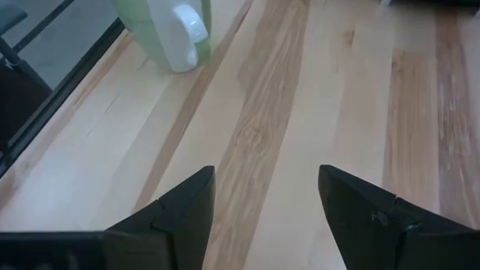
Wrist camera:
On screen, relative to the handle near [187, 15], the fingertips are lower.
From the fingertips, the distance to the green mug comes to 0.17 m.
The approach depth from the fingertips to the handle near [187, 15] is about 0.13 m.
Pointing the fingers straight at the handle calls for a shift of 0.05 m left and 0.07 m up.
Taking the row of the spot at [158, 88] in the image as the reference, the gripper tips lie below it.
